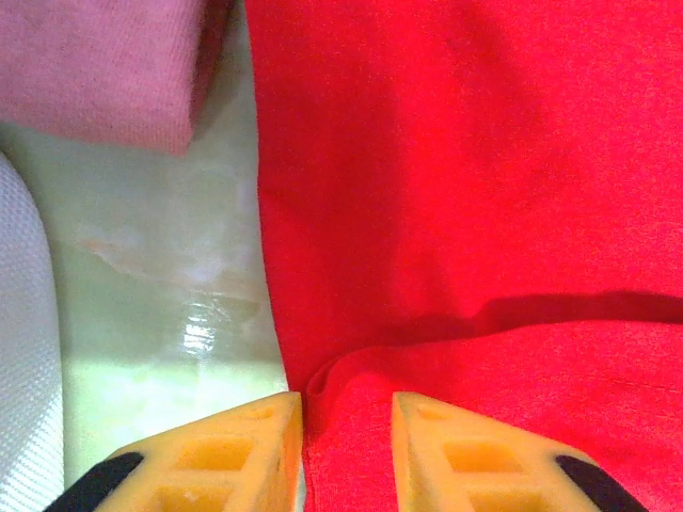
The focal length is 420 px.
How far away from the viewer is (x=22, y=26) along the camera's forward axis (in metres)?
0.067

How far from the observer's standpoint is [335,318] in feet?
0.326

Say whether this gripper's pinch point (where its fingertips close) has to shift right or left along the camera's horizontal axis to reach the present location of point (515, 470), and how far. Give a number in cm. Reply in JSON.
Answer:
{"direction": "right", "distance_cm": 2.5}

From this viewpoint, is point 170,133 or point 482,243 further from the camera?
point 482,243

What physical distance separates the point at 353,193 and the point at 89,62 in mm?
54

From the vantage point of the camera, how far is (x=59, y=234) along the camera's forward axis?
96 millimetres

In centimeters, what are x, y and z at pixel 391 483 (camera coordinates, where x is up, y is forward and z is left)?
(-6.0, 11.0, -1.3)

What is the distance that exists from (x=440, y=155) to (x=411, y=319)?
0.038m

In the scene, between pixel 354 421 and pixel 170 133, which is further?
pixel 354 421

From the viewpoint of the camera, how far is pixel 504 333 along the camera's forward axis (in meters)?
0.100

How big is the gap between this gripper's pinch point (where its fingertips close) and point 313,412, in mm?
14

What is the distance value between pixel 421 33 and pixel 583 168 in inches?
1.82

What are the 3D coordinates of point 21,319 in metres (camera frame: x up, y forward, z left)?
(-0.013, 0.087, 0.067)

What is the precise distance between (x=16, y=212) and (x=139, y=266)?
1.03 inches

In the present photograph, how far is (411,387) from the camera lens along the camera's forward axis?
0.101m

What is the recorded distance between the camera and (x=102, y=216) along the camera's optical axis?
9.6 centimetres

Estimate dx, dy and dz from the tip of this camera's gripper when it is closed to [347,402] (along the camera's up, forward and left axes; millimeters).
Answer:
(-6, 6, 0)

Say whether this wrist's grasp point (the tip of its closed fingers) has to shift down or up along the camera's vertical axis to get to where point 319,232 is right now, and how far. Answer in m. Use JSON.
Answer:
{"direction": "up", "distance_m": 0.035}

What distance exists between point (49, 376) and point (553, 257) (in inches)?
4.74

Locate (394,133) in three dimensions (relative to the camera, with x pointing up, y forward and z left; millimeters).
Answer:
(26, 89, -11)

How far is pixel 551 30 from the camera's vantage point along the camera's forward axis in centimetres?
8.4

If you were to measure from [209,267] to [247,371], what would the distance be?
0.096ft

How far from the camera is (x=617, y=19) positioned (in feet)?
0.279

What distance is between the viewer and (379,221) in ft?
0.309
